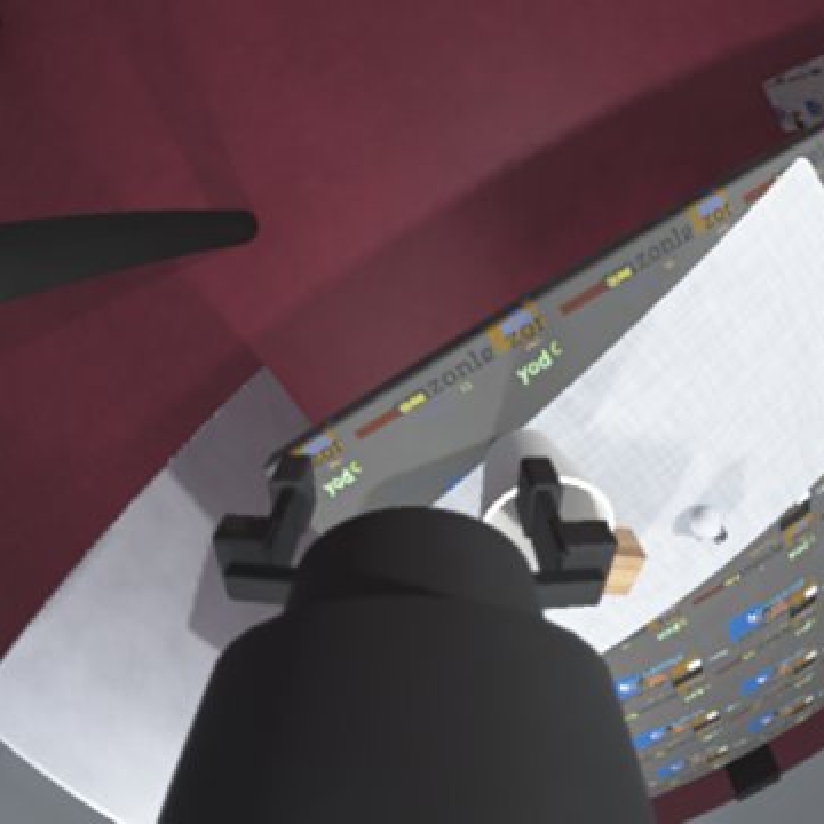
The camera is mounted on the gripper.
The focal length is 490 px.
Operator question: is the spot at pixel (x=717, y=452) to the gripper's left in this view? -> no
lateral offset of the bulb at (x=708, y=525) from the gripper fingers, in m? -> right 0.226 meters
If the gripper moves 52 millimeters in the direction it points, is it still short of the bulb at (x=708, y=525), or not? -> yes
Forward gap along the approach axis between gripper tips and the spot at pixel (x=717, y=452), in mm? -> 154 millimeters
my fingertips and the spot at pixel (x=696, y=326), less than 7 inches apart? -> no
